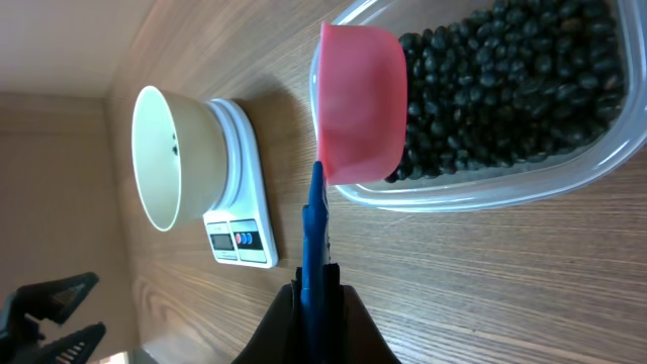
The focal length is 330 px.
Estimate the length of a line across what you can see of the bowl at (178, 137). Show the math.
Real span ≈ 13.7 cm
Edges: (174, 93), (185, 220)
Span in the image = √((185 - 174)² + (220 - 93)²) = 127 px
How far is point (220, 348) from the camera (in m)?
0.559
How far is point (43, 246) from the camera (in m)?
0.889
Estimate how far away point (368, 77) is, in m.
0.131
